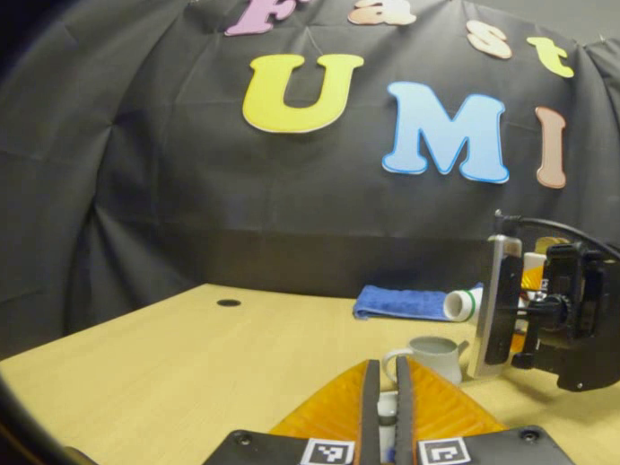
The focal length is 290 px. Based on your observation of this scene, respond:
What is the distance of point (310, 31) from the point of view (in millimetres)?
776

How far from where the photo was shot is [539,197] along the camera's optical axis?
27.40 inches

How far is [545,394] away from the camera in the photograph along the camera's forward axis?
0.741ft

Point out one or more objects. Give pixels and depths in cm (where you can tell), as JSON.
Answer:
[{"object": "bottle", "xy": [464, 303]}, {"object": "folded blue cloth", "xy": [403, 302], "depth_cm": 64.4}, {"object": "teapot lid", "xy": [388, 407]}]

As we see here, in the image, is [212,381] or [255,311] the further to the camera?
[255,311]

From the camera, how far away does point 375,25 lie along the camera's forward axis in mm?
755

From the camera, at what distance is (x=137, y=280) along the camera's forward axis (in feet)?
2.665

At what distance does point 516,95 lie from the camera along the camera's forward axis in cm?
69.7

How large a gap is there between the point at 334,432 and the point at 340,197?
0.732 meters

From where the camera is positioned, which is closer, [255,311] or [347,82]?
[255,311]

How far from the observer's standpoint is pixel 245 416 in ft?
0.846

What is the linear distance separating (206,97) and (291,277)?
70.0 cm

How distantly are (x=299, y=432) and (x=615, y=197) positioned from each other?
130.8 centimetres

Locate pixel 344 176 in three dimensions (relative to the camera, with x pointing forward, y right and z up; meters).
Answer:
(0.767, 0.092, 0.174)

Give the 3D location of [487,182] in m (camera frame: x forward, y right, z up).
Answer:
(0.716, 0.516, 0.174)

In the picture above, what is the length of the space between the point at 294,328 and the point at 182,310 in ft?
0.933

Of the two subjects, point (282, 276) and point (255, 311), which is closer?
point (255, 311)

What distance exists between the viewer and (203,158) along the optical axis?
2.608 ft
